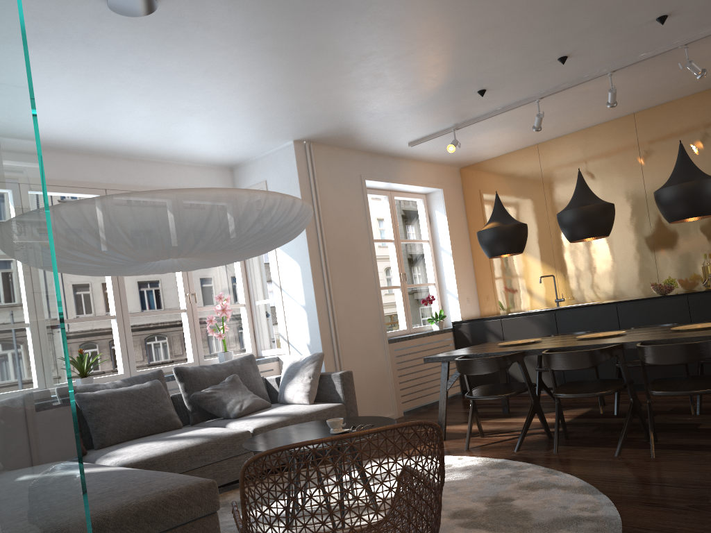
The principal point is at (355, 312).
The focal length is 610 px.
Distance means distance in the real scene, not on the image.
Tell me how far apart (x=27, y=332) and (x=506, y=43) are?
3.88 metres

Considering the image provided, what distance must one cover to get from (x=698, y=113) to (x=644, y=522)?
482cm

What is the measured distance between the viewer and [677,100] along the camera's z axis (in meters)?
6.08

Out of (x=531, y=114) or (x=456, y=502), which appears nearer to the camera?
(x=456, y=502)

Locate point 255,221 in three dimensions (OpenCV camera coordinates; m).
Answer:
(-0.43, -0.39, 2.63)

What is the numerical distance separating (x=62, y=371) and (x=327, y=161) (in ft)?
16.7

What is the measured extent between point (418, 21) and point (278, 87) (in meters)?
1.18

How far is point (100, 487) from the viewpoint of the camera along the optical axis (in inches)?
113

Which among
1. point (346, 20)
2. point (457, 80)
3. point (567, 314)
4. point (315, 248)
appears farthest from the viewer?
point (567, 314)

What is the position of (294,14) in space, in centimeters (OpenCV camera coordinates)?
(-34, -166, 342)

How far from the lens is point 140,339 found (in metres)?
51.6

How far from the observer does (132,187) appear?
215 inches

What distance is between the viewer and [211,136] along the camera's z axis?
526 centimetres

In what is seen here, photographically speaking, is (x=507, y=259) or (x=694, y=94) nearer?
(x=694, y=94)

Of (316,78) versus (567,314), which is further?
(567,314)

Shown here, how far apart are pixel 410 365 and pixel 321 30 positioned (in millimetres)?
3783

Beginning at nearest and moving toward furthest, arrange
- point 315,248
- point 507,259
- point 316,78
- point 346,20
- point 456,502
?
1. point 456,502
2. point 346,20
3. point 316,78
4. point 315,248
5. point 507,259

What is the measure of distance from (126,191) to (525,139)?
425cm

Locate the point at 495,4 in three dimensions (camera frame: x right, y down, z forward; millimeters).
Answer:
(827, -1822, 3630)

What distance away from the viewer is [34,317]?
4.10ft

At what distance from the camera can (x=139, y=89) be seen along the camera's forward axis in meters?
4.12

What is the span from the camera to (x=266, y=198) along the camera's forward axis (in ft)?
8.45

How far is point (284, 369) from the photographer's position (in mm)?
5254
